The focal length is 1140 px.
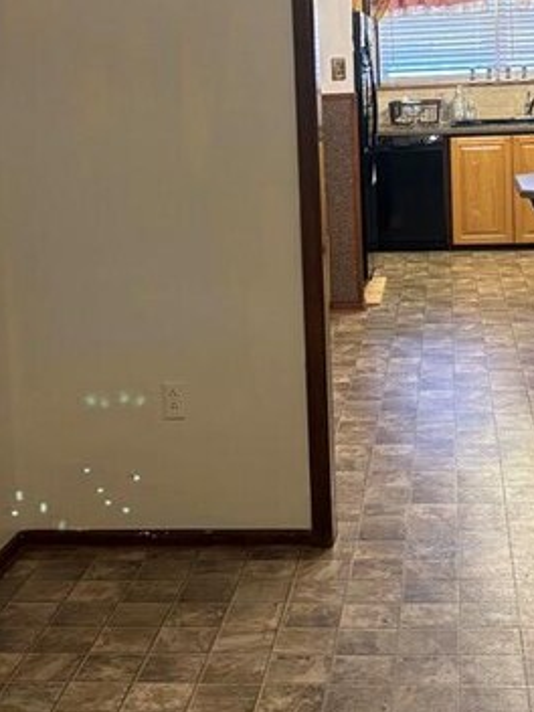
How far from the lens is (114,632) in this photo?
307 cm

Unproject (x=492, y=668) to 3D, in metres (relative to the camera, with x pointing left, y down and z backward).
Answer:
(-0.53, 0.72, -2.75)

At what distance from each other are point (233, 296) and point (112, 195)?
1.54 feet

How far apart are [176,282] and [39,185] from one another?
504mm

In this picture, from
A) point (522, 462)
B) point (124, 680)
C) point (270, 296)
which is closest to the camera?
point (124, 680)

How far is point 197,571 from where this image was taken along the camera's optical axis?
11.1 ft

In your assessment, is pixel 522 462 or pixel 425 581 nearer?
pixel 425 581

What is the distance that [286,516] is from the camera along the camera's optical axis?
3.50m

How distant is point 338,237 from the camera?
256 inches

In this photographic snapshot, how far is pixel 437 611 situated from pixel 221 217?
1.24 m

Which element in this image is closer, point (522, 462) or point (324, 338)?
point (324, 338)

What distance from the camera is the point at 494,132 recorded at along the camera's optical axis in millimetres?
8014

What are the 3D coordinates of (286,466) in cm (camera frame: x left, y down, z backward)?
(-6, 32, -347)

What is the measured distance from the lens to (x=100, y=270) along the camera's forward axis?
3.42 metres

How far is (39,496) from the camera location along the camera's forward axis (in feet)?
11.8

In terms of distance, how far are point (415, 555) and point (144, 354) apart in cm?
99

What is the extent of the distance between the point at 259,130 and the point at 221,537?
1.23 meters

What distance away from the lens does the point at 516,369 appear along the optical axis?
516 centimetres

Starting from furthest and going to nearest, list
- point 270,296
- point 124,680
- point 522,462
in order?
point 522,462, point 270,296, point 124,680

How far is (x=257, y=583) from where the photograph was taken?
3288 millimetres

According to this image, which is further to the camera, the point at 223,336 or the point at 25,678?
the point at 223,336

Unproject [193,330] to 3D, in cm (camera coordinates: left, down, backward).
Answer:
(22, -8, -341)

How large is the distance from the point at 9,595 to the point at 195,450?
25.7 inches
